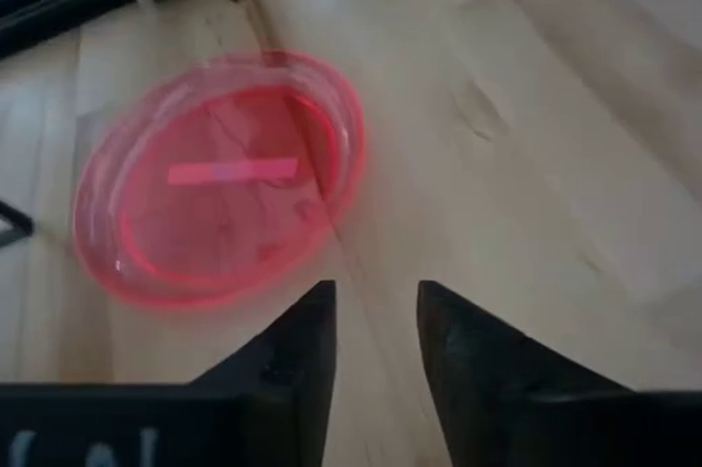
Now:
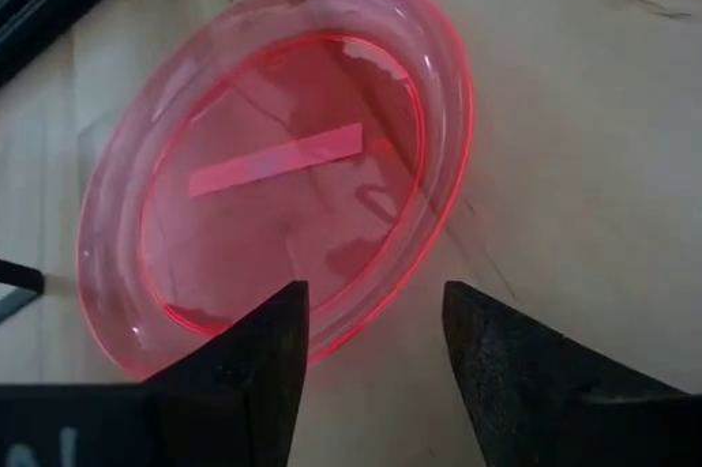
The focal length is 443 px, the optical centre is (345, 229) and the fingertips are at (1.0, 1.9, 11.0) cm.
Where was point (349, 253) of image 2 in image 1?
[271, 243]
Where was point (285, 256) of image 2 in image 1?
[228, 237]
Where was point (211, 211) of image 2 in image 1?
[180, 196]
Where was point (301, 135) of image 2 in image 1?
[255, 157]
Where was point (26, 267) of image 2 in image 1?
[20, 212]
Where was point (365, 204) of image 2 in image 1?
[288, 214]
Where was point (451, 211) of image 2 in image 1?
[343, 229]
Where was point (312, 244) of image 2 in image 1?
[249, 233]
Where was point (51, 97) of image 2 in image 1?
[51, 82]
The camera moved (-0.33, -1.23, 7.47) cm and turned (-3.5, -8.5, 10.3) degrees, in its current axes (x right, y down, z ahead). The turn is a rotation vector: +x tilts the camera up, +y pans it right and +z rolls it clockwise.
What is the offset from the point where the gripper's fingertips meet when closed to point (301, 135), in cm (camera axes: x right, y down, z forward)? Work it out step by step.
In image 1: (255, 157)
Lens distortion: small
With the camera's turn undone = (255, 157) rotated by (3.5, 8.5, -10.3) degrees = (307, 142)
Shift in y = 142 − 135 = 7 px, too small to triangulate
Estimated depth ≈ 15.3 cm
Right of the camera = (x − centre x) × depth ÷ focal length = (301 − 345) × 15.3 ÷ 443 = -1.5 cm
Down from the camera = (y − centre y) × depth ÷ focal length = (135 − 229) × 15.3 ÷ 443 = -3.2 cm
Offset = (right, down, depth) − fingertips = (-1.5, -3.2, 15.3) − (1.0, 1.9, 11.0) = (-2.5, -5.1, 4.3) cm
Is that point where the fingertips would close? no
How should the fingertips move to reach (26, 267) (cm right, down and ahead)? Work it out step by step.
In image 1: (20, 212)
Lens distortion: small
With the camera's turn undone = (20, 212) rotated by (3.5, 8.5, -10.3) degrees = (111, 235)
Shift in x = 111 − 26 = 85 px
Pixels from centre = 111 − 345 = -234 px
Depth = (focal length × move right − pixels from centre × move ahead) ÷ shift = (443 × (-0.33) − (-234) × 7.47) ÷ 85 = (-146.19 − (-1747.98)) ÷ 85 = 1601.79 ÷ 85 = 18.8 cm
Right of the camera ≈ -13.7 cm
Down from the camera ≈ 1.6 cm
Offset = (right, down, depth) − fingertips = (-13.7, 1.6, 18.8) − (1.0, 1.9, 11.0) = (-14.7, -0.3, 7.8) cm
Is that point where the fingertips would close? no
